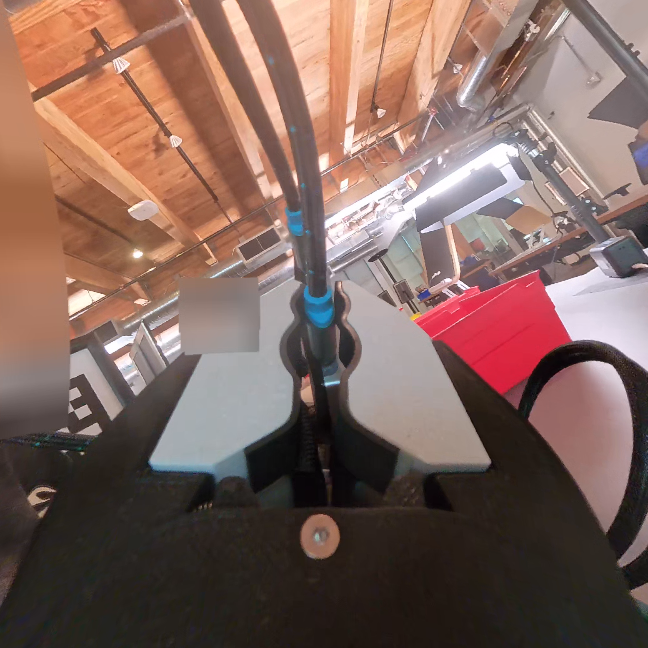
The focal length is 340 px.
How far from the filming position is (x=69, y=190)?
3.091 meters

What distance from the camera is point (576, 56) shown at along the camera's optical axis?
13.679 ft

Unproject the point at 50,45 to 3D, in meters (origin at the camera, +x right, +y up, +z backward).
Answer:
(-1.743, 1.781, -2.010)

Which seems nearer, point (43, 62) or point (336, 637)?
point (336, 637)

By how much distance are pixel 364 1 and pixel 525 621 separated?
3572mm

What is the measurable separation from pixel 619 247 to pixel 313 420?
0.675 meters

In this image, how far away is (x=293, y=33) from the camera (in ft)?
9.306

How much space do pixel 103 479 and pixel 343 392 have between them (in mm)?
49

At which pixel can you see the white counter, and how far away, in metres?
(634, 316), 0.403 metres

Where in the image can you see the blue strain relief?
[317, 308]

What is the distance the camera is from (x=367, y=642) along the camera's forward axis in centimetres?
4.3

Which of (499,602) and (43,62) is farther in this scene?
(43,62)

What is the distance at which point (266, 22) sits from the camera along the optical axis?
67mm

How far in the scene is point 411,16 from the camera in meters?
3.399

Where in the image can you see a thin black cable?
(311, 208)

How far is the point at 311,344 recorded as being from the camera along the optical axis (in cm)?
12.7

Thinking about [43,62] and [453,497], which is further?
[43,62]

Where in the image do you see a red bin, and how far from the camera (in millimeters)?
(496,321), 406 millimeters

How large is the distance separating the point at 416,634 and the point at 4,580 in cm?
25.5

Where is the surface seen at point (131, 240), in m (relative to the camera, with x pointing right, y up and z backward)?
(-2.531, 1.114, -4.297)

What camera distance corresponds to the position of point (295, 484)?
0.128 metres
